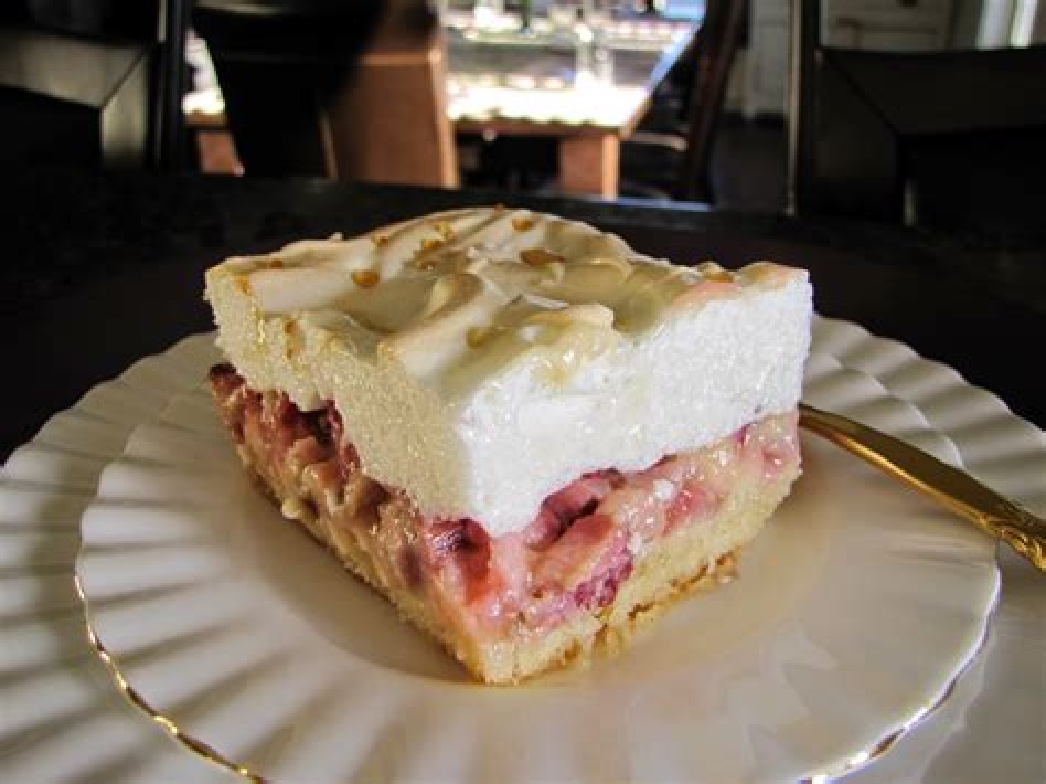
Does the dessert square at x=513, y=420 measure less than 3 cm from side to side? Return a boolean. false
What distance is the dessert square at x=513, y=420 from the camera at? Estimated at 22.6 cm.
